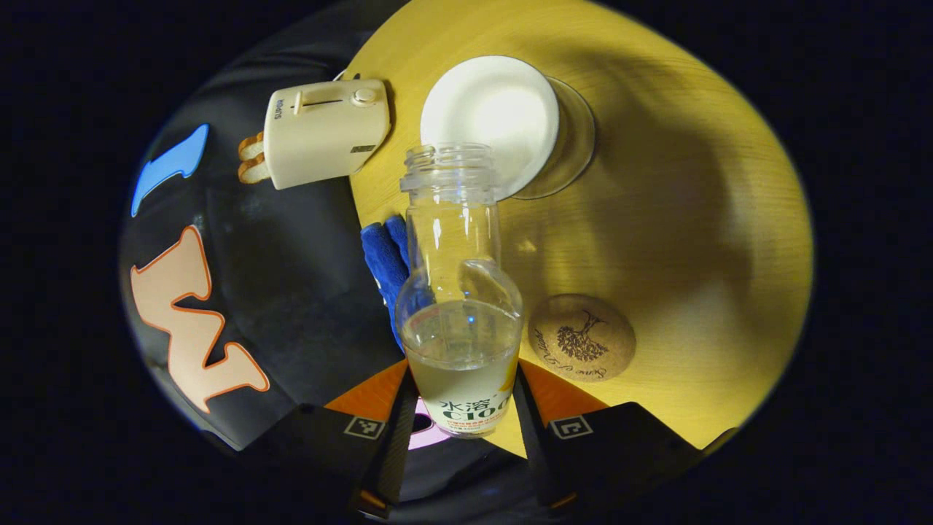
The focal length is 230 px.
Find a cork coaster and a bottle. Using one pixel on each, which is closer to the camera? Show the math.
Cork coaster: pixel (581, 334), depth ≈ 15.1 cm
Bottle: pixel (458, 305), depth ≈ 8.7 cm
Comparison: 8.7 < 15.1
Closer: bottle
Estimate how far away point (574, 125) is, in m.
0.10
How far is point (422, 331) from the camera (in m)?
0.09
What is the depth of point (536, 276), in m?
0.17
